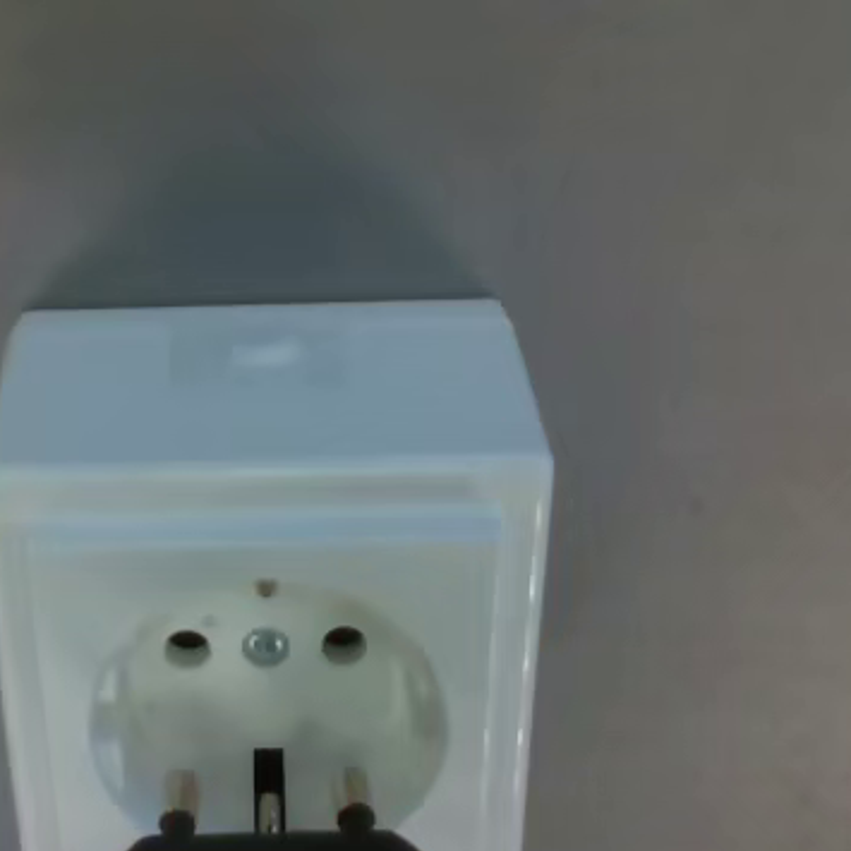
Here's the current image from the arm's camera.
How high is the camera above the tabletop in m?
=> 0.179
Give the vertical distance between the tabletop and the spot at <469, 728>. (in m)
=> 0.049
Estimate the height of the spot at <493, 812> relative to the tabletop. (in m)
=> 0.049
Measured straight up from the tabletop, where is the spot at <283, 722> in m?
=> 0.034
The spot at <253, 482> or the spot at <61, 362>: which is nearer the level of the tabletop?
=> spot at <61, 362>
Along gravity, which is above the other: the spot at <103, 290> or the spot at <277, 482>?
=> spot at <277, 482>
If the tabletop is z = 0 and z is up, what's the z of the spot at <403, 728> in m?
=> 0.041
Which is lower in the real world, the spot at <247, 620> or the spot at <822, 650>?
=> spot at <822, 650>
